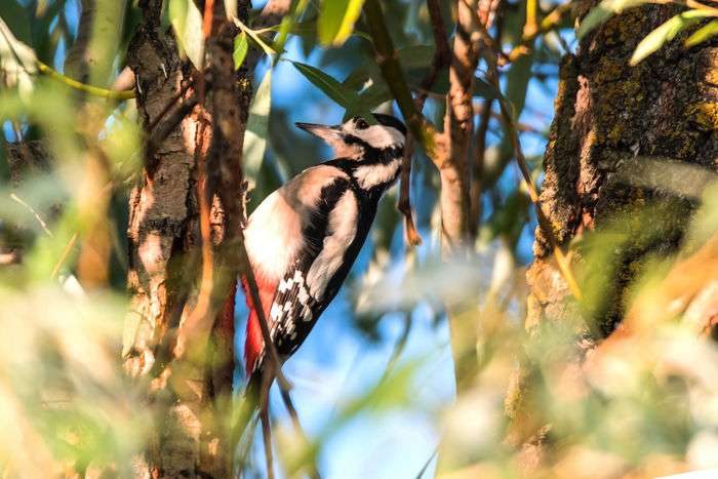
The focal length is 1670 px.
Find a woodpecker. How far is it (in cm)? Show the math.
Pixel: (317, 233)
Edges: (240, 433), (375, 113)
Span in pixels = sqrt((375 - 240)**2 + (433 - 113)**2) = 347 px
Real span ~ 20.0 cm
Depth = focal length * real span / span in pixels = 1670 * 20.0 / 347 = 96.3 cm
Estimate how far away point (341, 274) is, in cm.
95.9
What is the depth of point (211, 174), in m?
0.560
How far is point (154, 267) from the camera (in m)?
0.694
